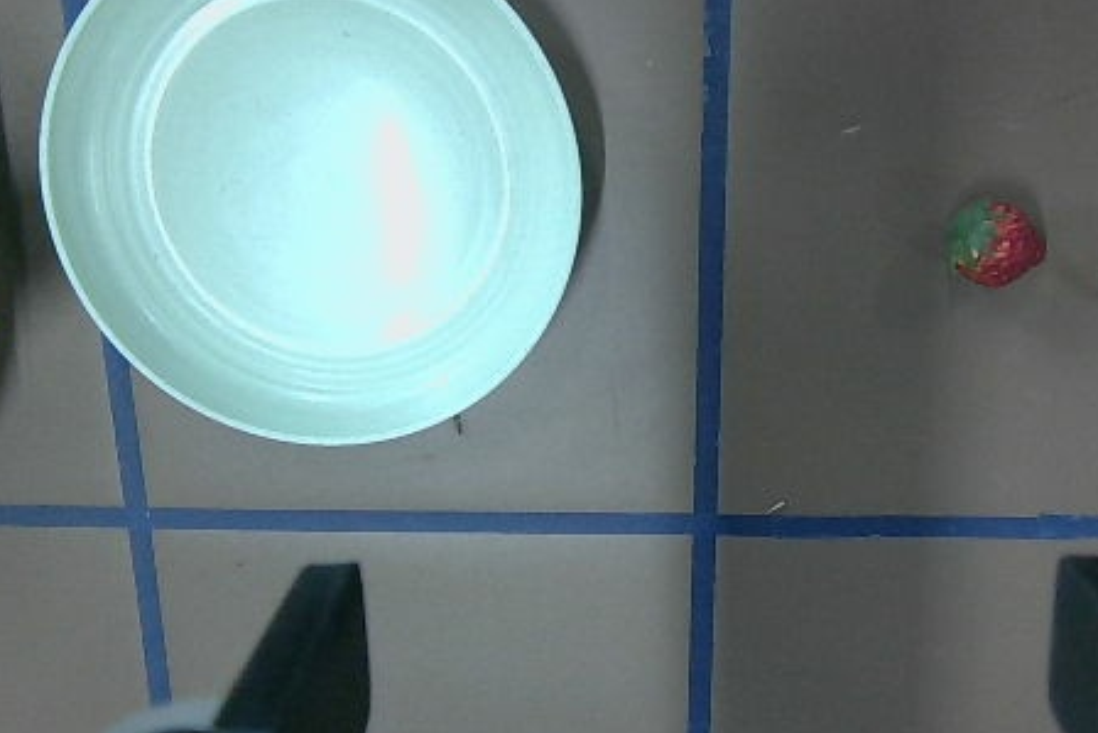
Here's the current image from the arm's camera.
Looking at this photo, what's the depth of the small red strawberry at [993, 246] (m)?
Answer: 0.410
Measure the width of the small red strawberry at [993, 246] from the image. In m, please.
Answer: 0.031
